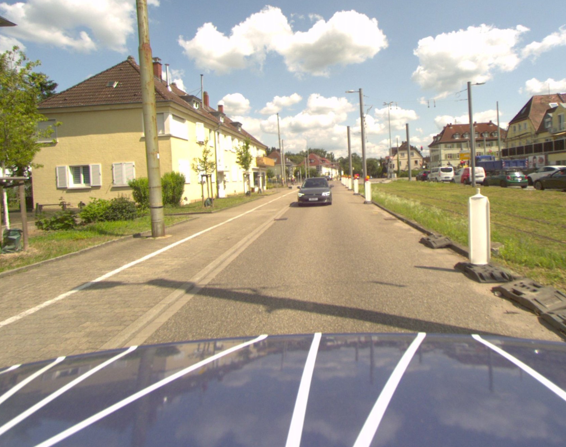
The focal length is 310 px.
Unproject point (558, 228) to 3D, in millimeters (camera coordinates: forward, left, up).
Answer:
(7931, -7808, -182)

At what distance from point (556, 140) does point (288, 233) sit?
37.3 metres

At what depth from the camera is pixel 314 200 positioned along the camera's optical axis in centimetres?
1525

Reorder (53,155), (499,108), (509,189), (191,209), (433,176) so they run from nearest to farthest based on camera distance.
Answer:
1. (191,209)
2. (509,189)
3. (53,155)
4. (433,176)
5. (499,108)

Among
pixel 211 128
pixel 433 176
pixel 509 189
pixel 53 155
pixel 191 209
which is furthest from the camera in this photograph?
pixel 433 176

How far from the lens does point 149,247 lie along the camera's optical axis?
27.4 feet

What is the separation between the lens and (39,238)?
10554 mm

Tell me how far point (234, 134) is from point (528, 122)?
146 ft

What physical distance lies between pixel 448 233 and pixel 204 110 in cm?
2541

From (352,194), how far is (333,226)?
14.4m

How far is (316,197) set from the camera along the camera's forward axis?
1520cm

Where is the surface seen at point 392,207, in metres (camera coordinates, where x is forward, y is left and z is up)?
(13.02, -4.84, 0.71)

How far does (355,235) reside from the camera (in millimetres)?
8278

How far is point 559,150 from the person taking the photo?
29.3 metres

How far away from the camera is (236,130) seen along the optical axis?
111 ft

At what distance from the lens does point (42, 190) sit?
67.8ft

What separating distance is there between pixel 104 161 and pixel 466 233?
20096 mm

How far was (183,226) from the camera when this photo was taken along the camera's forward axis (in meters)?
12.1

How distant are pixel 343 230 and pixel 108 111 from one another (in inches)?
682

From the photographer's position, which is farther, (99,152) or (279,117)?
(279,117)

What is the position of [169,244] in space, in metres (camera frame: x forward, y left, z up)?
(8.61, 2.88, -0.49)

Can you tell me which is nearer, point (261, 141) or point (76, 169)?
point (76, 169)
